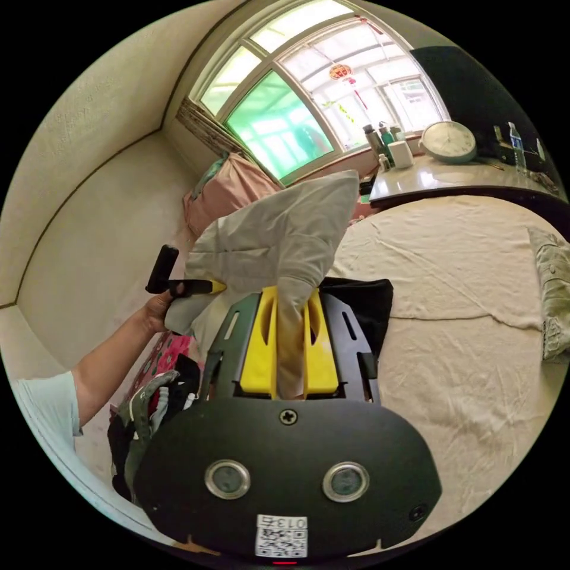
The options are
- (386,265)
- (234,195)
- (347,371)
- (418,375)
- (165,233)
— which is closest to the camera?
(347,371)

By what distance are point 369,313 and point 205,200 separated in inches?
70.28

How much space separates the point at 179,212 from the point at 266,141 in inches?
53.08

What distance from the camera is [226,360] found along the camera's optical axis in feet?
0.22

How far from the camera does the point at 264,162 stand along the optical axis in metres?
1.42

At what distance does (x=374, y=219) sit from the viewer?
0.54m

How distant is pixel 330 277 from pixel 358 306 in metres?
0.14

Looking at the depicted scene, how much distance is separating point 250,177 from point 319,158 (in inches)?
25.73

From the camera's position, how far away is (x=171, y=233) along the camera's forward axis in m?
1.71

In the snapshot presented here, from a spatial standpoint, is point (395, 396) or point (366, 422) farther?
point (395, 396)

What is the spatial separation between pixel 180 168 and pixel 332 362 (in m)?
2.70

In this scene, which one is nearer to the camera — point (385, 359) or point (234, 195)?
point (385, 359)

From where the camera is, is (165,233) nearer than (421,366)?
No

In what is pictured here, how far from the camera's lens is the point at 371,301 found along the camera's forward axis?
1.012ft

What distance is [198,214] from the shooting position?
1598 mm

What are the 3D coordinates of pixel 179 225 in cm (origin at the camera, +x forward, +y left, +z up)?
(175.9, 135.3, 79.9)

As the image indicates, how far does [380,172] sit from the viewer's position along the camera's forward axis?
2.502 feet

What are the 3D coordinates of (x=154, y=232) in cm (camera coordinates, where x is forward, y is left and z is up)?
(156.5, 159.4, 68.4)

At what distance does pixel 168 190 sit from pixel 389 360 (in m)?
2.57

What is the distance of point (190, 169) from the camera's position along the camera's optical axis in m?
1.72

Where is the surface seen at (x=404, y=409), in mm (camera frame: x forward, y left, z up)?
(177, -186, -189)

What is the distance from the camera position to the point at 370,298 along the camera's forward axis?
31.4 cm

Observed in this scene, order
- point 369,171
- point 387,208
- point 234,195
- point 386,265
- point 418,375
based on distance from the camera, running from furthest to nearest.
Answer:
point 234,195
point 369,171
point 387,208
point 386,265
point 418,375
